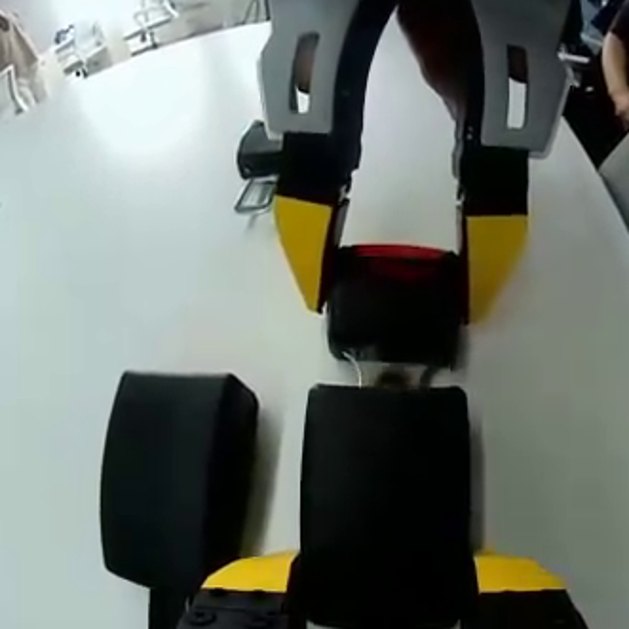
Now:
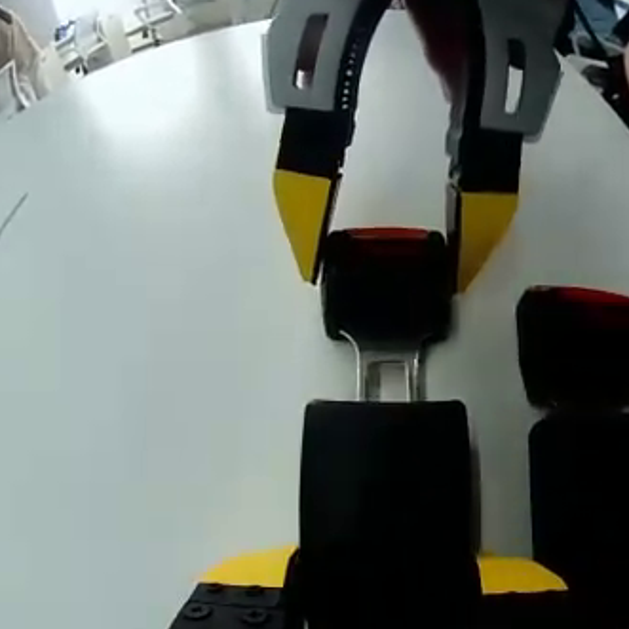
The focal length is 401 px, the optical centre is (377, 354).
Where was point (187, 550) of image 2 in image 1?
[54, 493]
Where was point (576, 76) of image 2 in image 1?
hidden
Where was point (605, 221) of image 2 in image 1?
hidden
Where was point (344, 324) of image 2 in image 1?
moved
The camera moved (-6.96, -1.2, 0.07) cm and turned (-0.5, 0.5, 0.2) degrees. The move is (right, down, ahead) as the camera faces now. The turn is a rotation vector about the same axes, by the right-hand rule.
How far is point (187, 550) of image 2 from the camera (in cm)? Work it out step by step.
Same point in image 1: (54, 493)
Lens distortion: too large to triangulate
Estimated depth ≈ 12.1 cm
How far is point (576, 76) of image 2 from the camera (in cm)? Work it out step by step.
Same point in image 1: hidden, so can't triangulate
Estimated depth ≈ 30.6 cm
